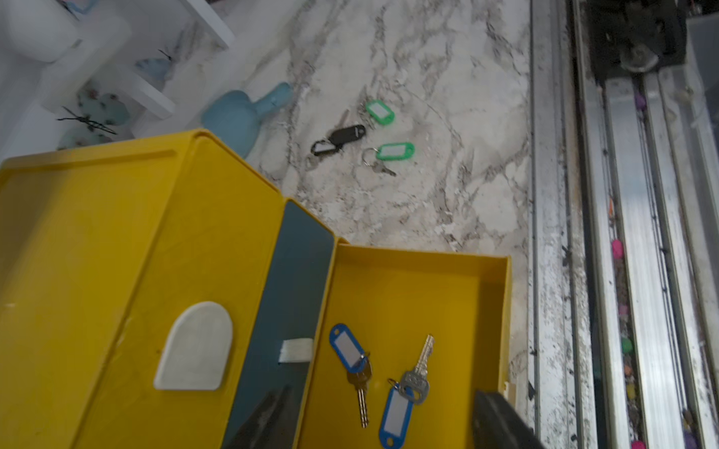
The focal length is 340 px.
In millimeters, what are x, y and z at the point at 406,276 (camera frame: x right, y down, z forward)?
(48, 47, 332)

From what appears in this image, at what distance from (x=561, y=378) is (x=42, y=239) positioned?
35.9 cm

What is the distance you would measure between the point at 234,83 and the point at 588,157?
0.533 meters

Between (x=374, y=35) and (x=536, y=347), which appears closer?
(x=536, y=347)

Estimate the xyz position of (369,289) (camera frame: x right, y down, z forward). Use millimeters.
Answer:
(11, 61, 344)

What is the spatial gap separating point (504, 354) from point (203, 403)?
0.591 ft

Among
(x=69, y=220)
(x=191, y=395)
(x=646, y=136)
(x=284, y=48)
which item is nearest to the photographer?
(x=191, y=395)

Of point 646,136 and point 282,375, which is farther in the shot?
point 646,136

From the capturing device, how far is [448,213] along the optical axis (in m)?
0.339

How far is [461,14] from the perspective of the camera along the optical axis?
42.8 centimetres

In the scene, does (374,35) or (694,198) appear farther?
(374,35)

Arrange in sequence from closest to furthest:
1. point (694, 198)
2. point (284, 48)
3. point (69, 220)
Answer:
point (69, 220) → point (694, 198) → point (284, 48)

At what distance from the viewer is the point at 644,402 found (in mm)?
227

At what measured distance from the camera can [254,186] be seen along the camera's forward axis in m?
0.205

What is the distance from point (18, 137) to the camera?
553 mm

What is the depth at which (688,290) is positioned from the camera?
23.6 centimetres

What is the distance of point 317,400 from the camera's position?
32.5cm

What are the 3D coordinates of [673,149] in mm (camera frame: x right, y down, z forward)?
(266, -60, 270)

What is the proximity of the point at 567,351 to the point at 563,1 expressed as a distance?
36.1 centimetres

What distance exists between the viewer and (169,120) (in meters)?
0.602

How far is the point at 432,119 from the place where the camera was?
0.388 meters

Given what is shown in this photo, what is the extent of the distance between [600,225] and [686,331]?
0.089m

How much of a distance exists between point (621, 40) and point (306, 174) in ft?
1.182
